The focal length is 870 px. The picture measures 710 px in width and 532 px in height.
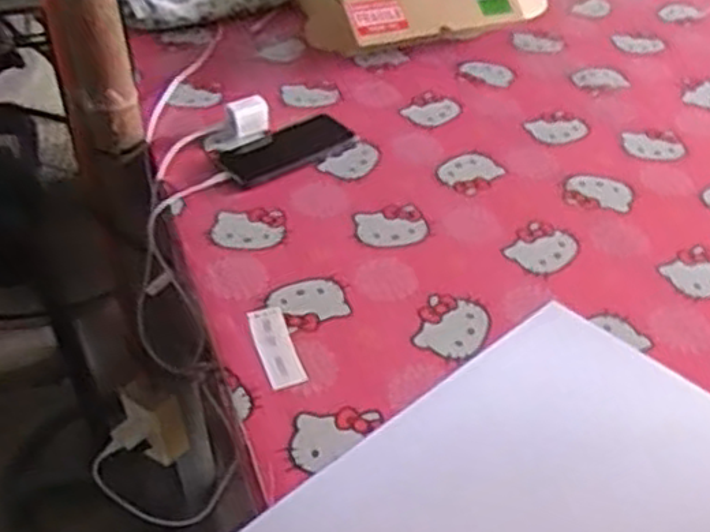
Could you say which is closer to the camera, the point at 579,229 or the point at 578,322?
the point at 578,322

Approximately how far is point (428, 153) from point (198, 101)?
324 millimetres

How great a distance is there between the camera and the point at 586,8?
4.526 ft

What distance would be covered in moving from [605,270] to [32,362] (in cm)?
151.6

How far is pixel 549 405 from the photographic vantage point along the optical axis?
708 millimetres

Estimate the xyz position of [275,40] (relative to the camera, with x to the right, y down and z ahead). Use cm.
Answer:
(-11.0, -31.7, 127.6)

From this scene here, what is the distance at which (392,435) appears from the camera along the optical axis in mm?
718

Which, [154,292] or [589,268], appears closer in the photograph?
[589,268]

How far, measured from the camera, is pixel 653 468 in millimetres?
664

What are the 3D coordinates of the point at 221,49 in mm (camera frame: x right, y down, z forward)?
(-181, -297, 1257)

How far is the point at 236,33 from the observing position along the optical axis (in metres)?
1.30

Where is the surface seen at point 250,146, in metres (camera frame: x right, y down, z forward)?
(-0.124, -0.143, 1.086)

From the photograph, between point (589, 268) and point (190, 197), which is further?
point (190, 197)

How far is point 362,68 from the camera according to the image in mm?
1237

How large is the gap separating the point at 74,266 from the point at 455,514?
3.142 feet

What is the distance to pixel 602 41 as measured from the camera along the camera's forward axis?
1308 mm

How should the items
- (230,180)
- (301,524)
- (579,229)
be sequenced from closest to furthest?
(301,524) < (579,229) < (230,180)

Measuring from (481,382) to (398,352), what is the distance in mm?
92

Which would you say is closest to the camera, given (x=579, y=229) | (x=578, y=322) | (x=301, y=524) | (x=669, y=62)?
(x=301, y=524)

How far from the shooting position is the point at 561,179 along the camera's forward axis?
3.324ft

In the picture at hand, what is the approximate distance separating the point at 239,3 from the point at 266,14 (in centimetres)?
5.4

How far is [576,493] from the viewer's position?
0.66 meters

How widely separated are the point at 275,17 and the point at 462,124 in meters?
0.36
